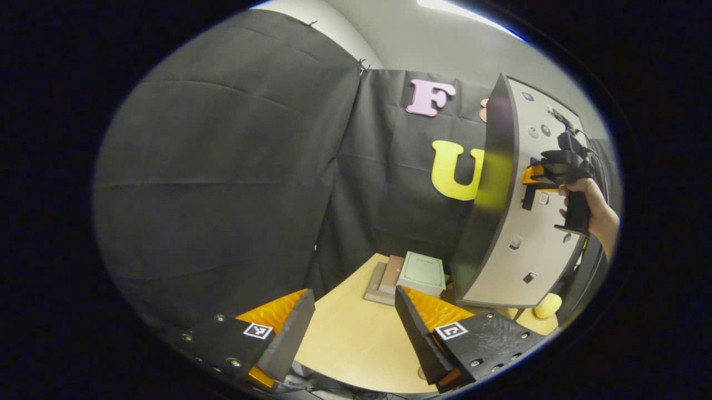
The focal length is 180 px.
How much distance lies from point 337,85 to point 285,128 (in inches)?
19.28

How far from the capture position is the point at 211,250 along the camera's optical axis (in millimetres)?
531

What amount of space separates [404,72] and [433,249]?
1336 mm

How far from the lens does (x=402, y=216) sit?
92.0cm

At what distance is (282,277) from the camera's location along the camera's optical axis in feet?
2.71

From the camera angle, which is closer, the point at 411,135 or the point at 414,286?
the point at 414,286

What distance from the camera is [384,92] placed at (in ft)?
3.08

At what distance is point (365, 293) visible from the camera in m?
0.58

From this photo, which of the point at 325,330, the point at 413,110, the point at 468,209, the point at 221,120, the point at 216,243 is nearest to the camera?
the point at 325,330

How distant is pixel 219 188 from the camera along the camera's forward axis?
0.53m

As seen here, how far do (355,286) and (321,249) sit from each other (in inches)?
17.73

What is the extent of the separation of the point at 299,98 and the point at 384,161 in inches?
23.27

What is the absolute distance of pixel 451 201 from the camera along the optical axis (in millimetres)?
822

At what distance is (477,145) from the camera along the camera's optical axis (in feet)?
2.50

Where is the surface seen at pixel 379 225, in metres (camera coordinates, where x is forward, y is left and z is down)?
(0.968, -0.139, 0.143)

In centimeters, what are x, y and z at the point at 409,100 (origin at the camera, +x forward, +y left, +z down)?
(89.3, -33.9, -72.5)

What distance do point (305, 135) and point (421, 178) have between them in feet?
2.09

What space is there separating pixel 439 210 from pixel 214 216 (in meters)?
1.04

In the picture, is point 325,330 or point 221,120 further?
point 221,120

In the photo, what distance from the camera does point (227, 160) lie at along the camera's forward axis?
532mm

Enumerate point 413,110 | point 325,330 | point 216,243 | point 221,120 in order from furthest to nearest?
point 413,110 → point 216,243 → point 221,120 → point 325,330

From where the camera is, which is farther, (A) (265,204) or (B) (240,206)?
(A) (265,204)

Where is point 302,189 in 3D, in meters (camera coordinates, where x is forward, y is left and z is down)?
(0.834, 0.250, -0.074)
